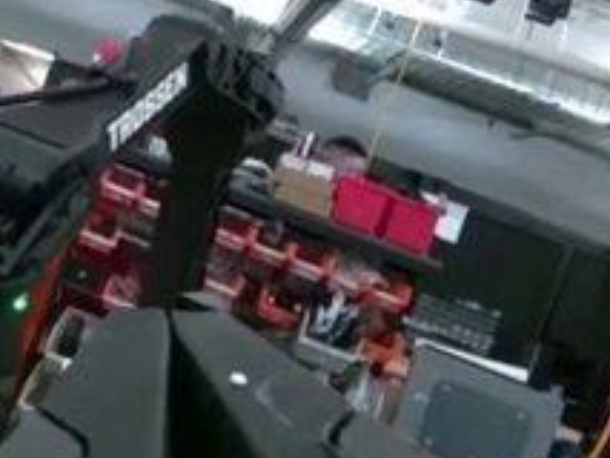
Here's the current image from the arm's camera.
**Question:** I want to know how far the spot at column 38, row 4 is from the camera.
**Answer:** 4.45 meters

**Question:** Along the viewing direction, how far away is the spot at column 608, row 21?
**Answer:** 4.46 meters

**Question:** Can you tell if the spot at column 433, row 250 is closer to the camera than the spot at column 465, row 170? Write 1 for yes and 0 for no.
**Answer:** 1

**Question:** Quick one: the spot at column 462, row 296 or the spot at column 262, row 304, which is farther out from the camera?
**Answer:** the spot at column 462, row 296

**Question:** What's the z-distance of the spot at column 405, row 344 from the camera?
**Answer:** 2.36 meters

